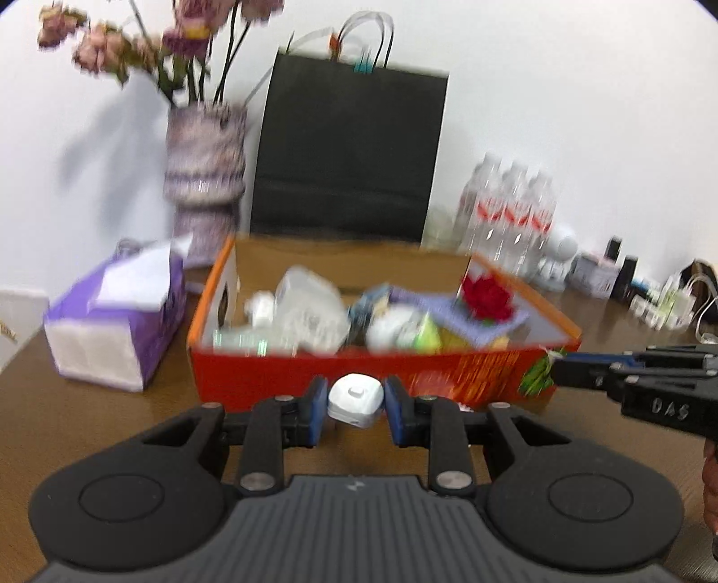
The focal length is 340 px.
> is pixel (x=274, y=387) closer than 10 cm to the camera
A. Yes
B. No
B. No
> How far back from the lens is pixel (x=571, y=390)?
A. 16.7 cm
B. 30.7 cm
B. 30.7 cm
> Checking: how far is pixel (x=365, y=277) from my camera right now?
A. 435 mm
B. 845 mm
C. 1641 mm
A. 435 mm
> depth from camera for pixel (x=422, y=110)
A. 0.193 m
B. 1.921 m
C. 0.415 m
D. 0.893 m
C. 0.415 m
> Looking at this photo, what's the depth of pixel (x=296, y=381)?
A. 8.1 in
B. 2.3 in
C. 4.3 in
A. 8.1 in
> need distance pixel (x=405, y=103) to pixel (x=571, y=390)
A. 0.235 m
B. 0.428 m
B. 0.428 m
